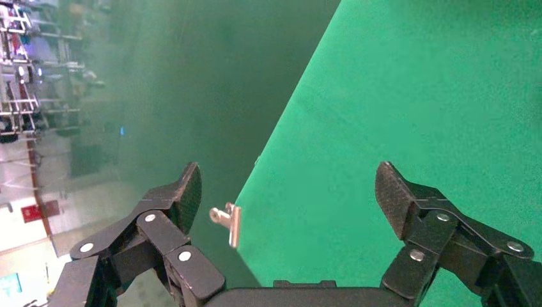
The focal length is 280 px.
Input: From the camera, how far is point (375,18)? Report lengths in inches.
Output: 10.0 inches
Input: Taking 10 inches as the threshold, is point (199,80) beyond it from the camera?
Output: Yes
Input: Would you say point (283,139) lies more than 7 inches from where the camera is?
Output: Yes
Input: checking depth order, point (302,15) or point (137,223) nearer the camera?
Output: Point (137,223)
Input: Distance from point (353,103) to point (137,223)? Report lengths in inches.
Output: 9.4 inches
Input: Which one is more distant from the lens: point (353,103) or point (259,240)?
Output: Point (259,240)
